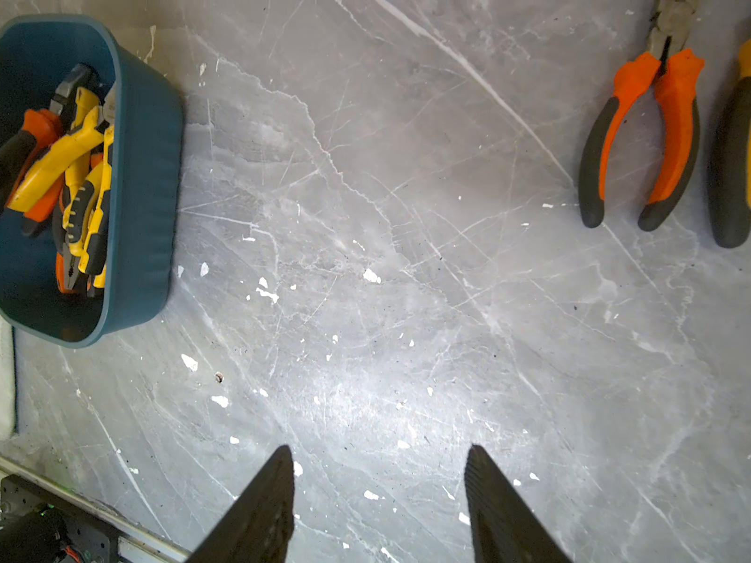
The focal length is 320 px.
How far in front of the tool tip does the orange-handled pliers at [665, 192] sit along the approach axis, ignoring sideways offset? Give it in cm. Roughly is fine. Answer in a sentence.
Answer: Depth-wise, along the approach, the orange-handled pliers at [665, 192] lies in front of the fingers by 13 cm.
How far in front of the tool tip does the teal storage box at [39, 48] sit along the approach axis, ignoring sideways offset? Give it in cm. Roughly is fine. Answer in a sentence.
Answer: Depth-wise, along the approach, the teal storage box at [39, 48] lies in front of the fingers by 26 cm.
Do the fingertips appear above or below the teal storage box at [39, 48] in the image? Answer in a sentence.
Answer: The fingertips appear below the teal storage box at [39, 48] in the image.
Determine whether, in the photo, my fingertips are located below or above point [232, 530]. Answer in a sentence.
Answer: In the photo, the fingertips are above point [232, 530].
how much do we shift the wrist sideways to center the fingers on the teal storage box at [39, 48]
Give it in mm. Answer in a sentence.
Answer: The TCP must translate sideways to align with the teal storage box at [39, 48], by 284 mm to the left.
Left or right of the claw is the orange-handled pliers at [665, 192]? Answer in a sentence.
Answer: Horizontally, the orange-handled pliers at [665, 192] is offset from the gripper to the right.
